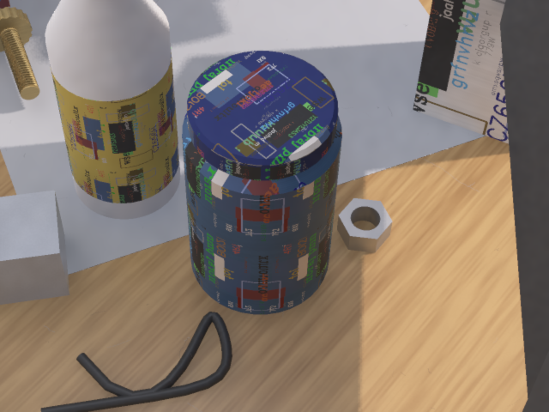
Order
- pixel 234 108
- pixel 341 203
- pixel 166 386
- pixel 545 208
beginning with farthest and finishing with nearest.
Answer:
pixel 341 203
pixel 166 386
pixel 234 108
pixel 545 208

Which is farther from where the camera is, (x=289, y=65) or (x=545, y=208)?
(x=289, y=65)

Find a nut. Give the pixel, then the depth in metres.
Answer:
[369,215], 0.633 metres

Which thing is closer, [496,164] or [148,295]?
[148,295]

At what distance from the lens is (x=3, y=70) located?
2.293ft

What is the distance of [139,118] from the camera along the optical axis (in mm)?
572

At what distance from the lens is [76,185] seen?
2.080 feet

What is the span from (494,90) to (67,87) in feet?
0.793

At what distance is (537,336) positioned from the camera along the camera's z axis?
46.1 centimetres

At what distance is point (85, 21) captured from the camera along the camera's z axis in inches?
20.89

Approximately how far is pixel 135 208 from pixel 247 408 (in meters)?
0.132

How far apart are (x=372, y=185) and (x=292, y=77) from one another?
0.474 ft

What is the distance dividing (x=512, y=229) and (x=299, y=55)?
17.5 cm

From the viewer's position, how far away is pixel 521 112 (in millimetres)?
525

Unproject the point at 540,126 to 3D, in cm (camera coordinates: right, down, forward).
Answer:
(11.2, -3.3, 48.0)

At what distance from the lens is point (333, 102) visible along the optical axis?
20.34 inches

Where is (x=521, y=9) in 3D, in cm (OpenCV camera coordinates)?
(11.7, -9.3, 54.2)

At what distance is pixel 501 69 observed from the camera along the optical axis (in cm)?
63.0
